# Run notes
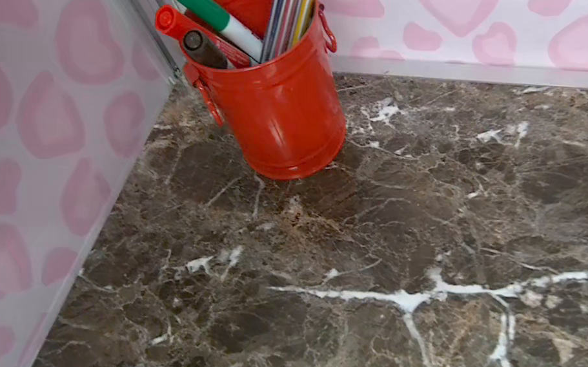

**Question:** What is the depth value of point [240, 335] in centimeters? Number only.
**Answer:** 31.2

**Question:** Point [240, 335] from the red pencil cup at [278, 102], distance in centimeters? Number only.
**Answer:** 15.3

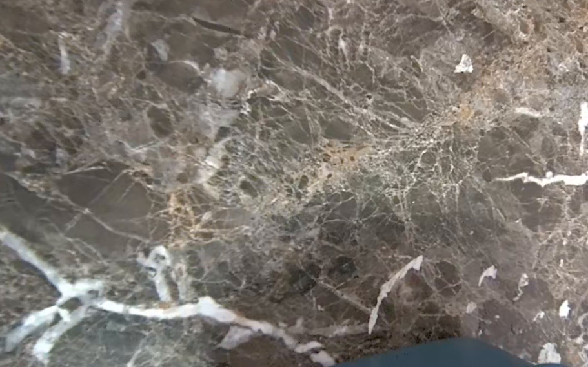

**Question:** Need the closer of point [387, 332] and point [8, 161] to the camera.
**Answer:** point [8, 161]

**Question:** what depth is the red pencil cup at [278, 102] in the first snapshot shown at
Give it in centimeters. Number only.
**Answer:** 30.2

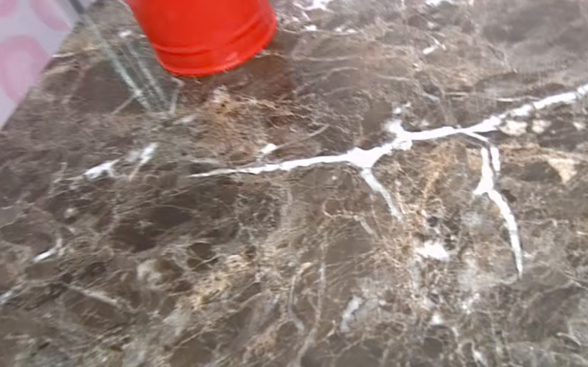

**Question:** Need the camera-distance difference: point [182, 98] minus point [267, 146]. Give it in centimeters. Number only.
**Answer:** 5.0

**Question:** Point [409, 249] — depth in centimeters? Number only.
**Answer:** 19.6

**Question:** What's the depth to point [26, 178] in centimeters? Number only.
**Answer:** 30.6

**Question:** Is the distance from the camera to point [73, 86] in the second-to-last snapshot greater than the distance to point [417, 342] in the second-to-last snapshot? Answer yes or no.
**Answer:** No

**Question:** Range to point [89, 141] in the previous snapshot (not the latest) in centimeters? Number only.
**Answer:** 17.3

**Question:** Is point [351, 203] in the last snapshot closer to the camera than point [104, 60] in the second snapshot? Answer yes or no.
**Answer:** No

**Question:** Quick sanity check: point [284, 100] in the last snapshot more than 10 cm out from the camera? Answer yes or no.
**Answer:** Yes

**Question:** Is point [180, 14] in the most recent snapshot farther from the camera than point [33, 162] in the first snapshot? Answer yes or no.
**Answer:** No

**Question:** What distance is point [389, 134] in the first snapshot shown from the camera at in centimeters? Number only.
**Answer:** 36.6

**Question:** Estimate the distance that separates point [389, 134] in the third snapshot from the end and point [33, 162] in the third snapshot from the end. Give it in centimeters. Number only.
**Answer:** 28.4

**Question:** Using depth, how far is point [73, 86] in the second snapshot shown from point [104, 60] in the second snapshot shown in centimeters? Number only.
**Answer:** 1.3

